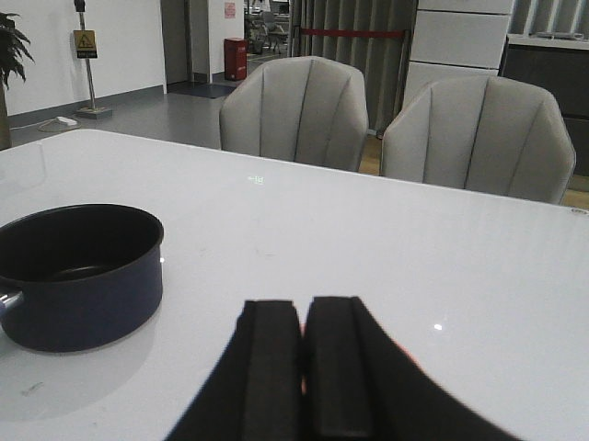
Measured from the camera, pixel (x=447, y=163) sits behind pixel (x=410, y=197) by 47.0 cm.
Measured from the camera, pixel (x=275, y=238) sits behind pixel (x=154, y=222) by 15.6 cm.
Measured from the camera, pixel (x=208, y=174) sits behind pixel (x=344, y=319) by 79.6 cm.
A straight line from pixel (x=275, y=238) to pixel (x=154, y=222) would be 20.6 cm long.
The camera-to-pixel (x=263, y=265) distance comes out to 60.2 cm.
